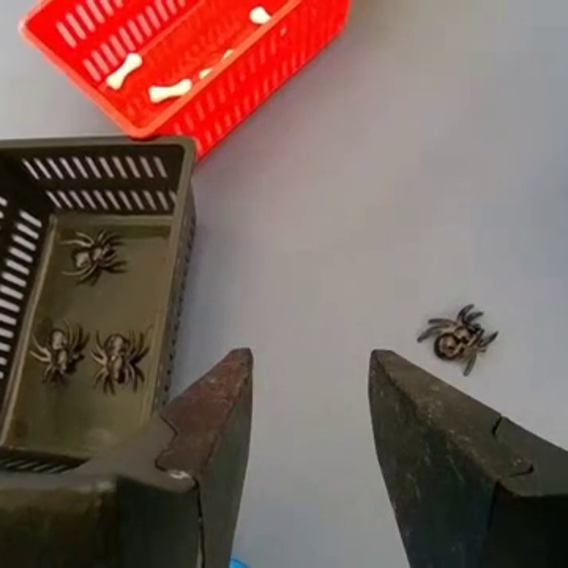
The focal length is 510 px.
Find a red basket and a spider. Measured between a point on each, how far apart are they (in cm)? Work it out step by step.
Red basket: pixel (182, 32), depth: about 31.2 cm
Spider: pixel (461, 341), depth: about 22.3 cm
Offset in the image plane: about 22.5 cm
Depth offset = 31.2 - 22.3 = 8.9 cm
Distance = sqrt(offset in the image plane^2 + depth offset^2) = sqrt(22.5^2 + 8.9^2) = 24.2 cm
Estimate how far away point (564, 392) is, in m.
0.211
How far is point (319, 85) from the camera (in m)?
0.283
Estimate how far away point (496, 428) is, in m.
0.069
